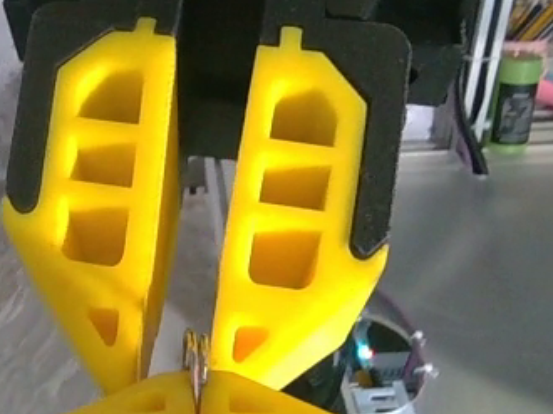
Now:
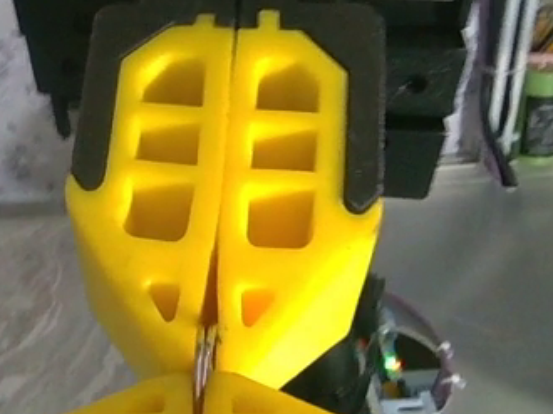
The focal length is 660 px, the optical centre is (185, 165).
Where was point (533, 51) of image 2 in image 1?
[508, 38]
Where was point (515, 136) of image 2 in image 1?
[487, 124]
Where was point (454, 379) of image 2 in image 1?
[427, 368]
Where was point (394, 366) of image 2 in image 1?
[367, 354]
